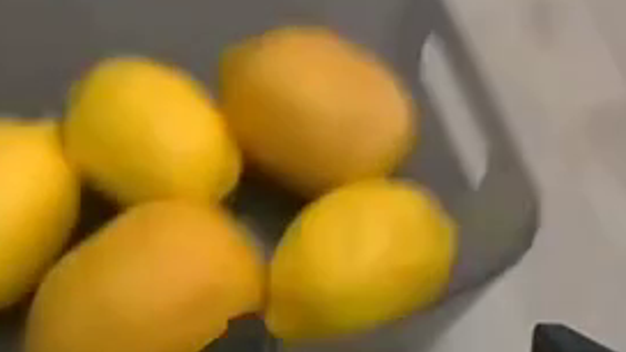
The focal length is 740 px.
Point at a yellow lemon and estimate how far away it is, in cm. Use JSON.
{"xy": [146, 136], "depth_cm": 24.4}
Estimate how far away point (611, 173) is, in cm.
31.5
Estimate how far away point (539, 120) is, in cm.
32.6
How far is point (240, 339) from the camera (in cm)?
9.6
